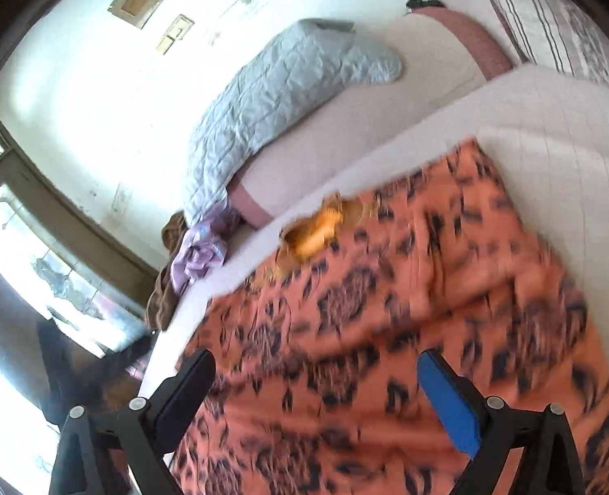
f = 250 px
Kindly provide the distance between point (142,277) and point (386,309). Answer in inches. 55.0
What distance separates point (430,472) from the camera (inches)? 3.6
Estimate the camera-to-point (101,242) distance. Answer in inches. 42.3
